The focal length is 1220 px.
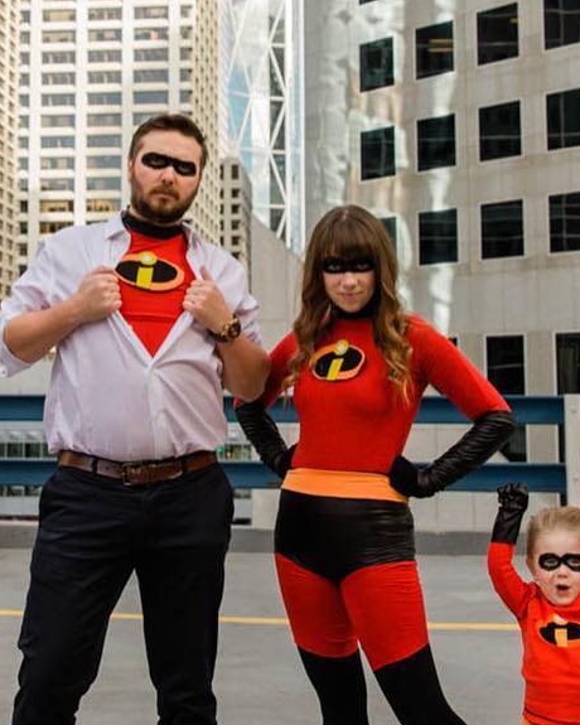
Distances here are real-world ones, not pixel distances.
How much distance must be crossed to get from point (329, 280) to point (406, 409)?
40 centimetres

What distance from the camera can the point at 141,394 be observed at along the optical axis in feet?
10.8

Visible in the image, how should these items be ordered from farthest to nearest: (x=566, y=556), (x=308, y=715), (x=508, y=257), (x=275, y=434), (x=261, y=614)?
(x=508, y=257), (x=261, y=614), (x=308, y=715), (x=275, y=434), (x=566, y=556)

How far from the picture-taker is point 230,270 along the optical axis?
3721mm

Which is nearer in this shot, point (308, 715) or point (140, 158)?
point (140, 158)

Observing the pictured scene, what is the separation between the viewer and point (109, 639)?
20.7ft

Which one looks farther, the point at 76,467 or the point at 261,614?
the point at 261,614

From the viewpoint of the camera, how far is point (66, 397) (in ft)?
11.0

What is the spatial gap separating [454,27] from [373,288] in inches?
1567

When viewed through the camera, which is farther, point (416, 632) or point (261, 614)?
point (261, 614)

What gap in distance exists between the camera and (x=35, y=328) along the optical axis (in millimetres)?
3269

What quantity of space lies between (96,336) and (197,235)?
1.94ft

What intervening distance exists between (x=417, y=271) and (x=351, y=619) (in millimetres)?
38934

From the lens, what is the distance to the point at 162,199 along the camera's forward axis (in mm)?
3366

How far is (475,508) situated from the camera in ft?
129

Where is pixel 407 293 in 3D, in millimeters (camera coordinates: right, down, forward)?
(3955, -2390, 41585)

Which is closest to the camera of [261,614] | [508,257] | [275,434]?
[275,434]

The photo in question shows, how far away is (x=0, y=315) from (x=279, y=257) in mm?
40278

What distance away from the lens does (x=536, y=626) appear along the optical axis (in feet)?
10.2

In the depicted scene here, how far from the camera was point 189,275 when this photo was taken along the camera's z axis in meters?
3.45

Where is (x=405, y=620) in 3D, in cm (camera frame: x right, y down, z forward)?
(29, 65, 321)

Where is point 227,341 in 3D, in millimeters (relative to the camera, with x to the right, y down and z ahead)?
(-175, -62, 3393)

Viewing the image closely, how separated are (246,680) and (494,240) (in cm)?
3554
